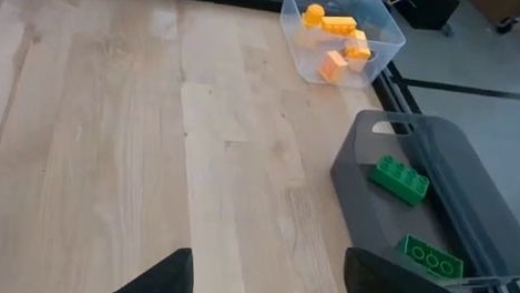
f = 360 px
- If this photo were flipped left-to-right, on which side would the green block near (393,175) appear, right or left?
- Left
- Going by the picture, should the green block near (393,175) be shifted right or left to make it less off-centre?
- Left
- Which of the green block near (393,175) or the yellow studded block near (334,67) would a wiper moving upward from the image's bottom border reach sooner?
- The green block
